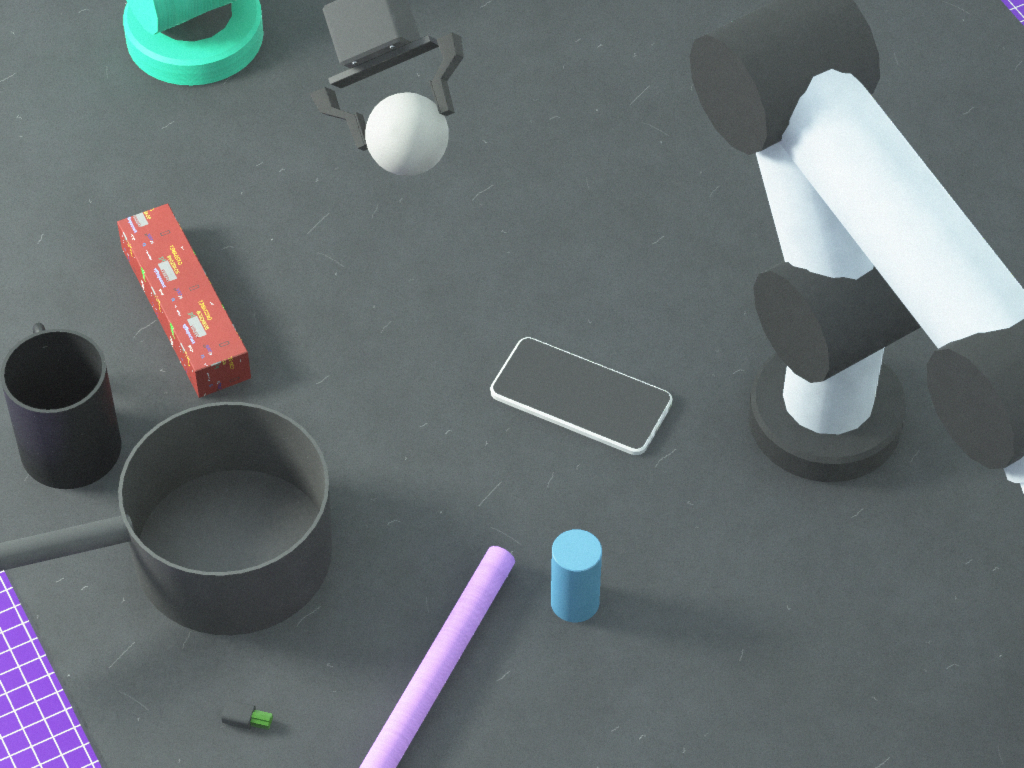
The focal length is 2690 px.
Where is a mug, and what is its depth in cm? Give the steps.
Pixel: (59, 382)
Opposite edges: (43, 325), (77, 487)
Size in the image = sqrt((77 - 43)^2 + (487 - 325)^2) = 166 px
Actual size ≈ 14.2 cm
Depth = focal length * actual size / size in the image = 2690 * 14.2 / 166 = 230.1 cm
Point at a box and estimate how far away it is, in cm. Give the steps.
Pixel: (184, 300)
Opposite edges: (156, 314), (211, 286)
Size in the image = sqrt((211 - 156)^2 + (314 - 286)^2) = 62 px
Actual size ≈ 5.4 cm
Depth = focal length * actual size / size in the image = 2690 * 5.4 / 62 = 234.3 cm
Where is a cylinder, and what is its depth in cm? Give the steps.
Pixel: (576, 575)
Opposite edges: (551, 574), (600, 576)
Size in the image = sqrt((600 - 551)^2 + (576 - 574)^2) = 49 px
Actual size ≈ 3.9 cm
Depth = focal length * actual size / size in the image = 2690 * 3.9 / 49 = 214.1 cm
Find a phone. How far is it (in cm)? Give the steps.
Pixel: (581, 396)
Opposite edges: (504, 364), (659, 426)
Size in the image = sqrt((659 - 504)^2 + (426 - 364)^2) = 167 px
Actual size ≈ 14.9 cm
Depth = focal length * actual size / size in the image = 2690 * 14.9 / 167 = 240.0 cm
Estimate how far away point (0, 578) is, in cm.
330.9
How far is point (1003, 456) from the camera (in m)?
1.993
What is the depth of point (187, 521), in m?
2.261
